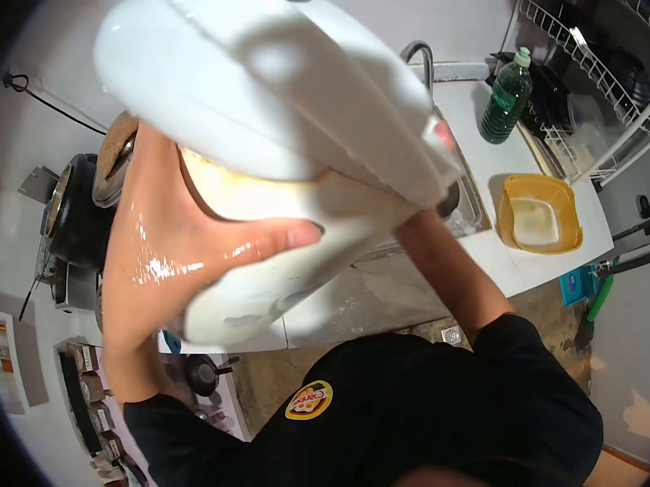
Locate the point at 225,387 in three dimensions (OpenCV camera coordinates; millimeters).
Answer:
(-613, 862, 1233)

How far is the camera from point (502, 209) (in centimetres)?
39.2

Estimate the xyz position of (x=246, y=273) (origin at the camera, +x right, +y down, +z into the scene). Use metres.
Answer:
(-0.049, 0.019, 0.150)

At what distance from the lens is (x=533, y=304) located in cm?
106.7

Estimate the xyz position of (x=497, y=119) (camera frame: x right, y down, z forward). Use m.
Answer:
(0.352, -0.257, 0.376)

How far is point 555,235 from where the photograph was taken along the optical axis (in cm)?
36.1

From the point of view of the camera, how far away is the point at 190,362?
51.06 inches

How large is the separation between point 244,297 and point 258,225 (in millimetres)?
89

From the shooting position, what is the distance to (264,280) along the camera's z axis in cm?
15.8

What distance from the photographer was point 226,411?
3.925ft

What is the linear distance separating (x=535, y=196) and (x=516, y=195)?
5.0cm

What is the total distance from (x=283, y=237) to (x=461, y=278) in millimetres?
234

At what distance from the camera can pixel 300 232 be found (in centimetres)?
11.2

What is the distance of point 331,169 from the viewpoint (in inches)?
3.69

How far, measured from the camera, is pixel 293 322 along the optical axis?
1.564 feet
